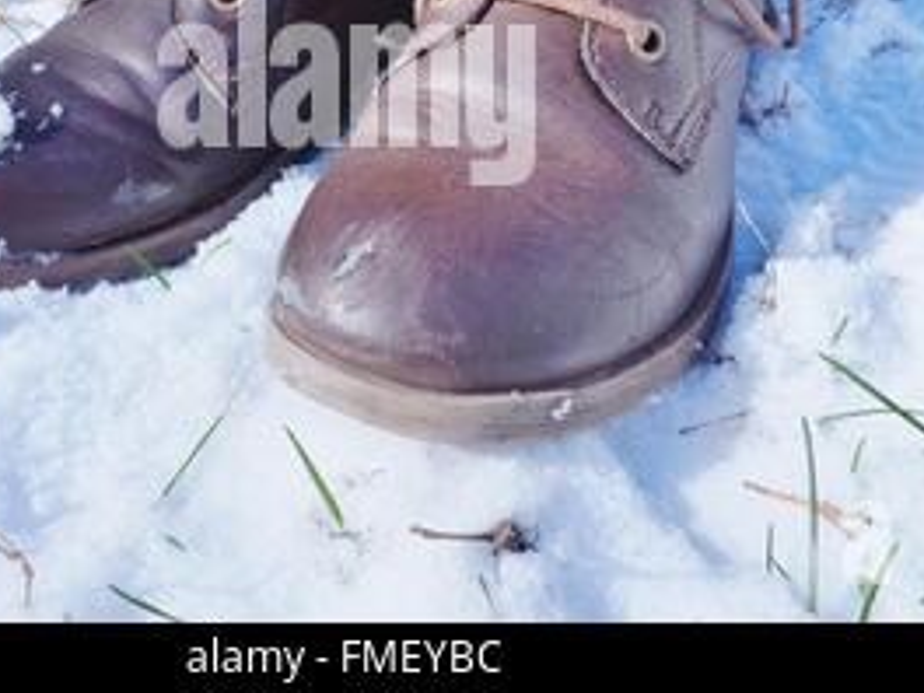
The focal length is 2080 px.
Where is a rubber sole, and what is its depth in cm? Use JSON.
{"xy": [498, 404], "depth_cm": 45.6}
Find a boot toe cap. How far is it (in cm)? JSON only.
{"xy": [470, 278], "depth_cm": 46.1}
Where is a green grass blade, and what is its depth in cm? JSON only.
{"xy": [901, 414], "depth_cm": 45.9}
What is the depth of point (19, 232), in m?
0.524
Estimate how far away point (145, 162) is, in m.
0.542
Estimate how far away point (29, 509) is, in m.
0.457
